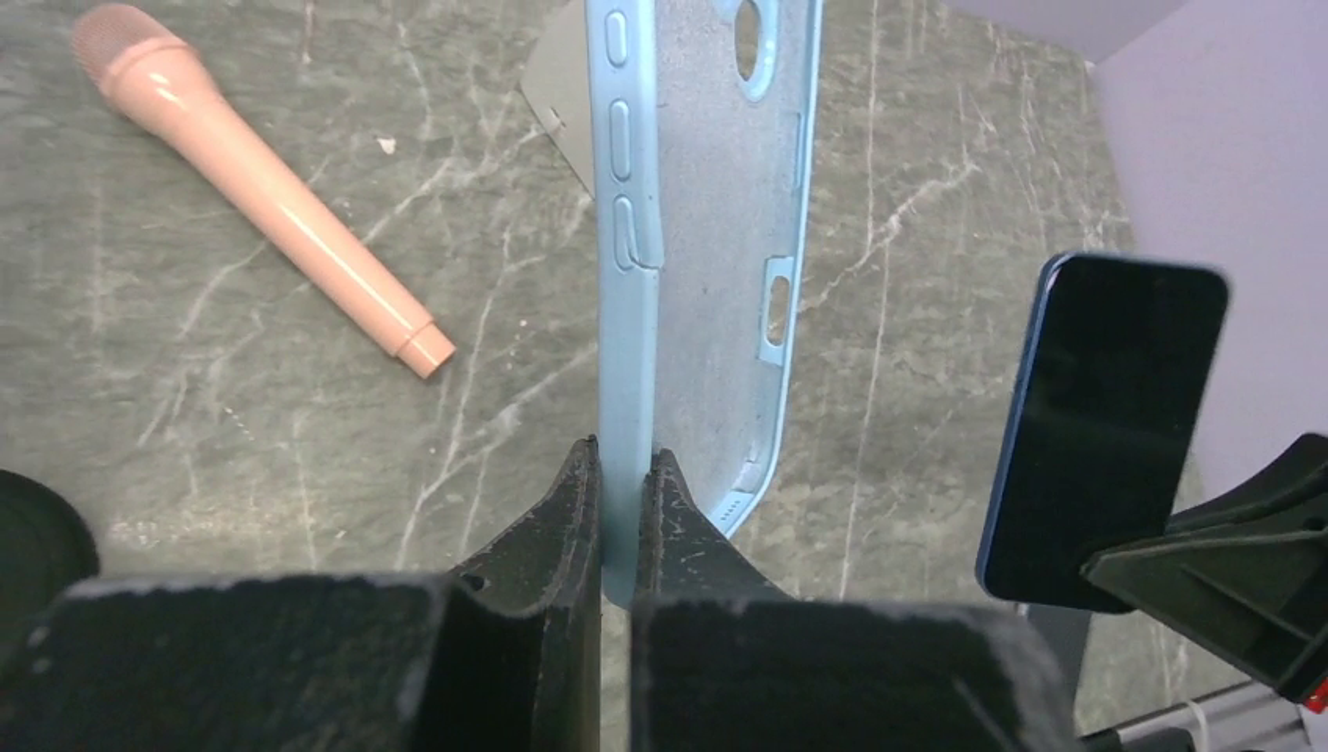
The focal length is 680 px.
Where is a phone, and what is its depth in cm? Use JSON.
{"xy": [1126, 312], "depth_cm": 25.0}
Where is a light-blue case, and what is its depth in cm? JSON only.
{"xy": [703, 132], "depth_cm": 13.7}
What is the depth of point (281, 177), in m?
0.35
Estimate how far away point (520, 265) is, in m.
0.43
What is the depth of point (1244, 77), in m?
0.69
